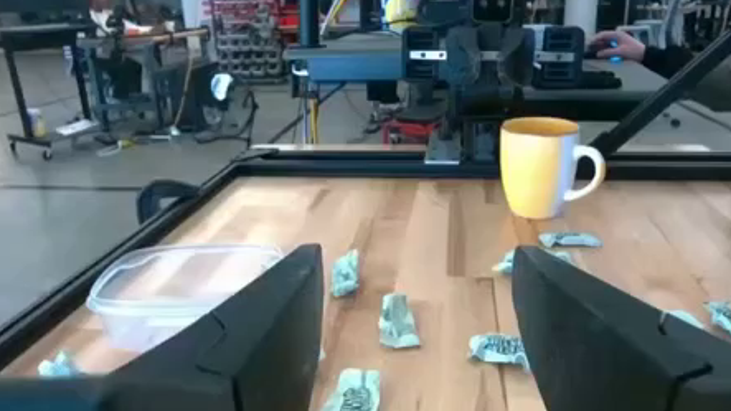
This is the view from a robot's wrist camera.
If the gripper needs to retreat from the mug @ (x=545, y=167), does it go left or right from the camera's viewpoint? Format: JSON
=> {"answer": "left"}
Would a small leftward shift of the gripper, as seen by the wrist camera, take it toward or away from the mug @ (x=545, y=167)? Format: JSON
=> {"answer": "away from"}
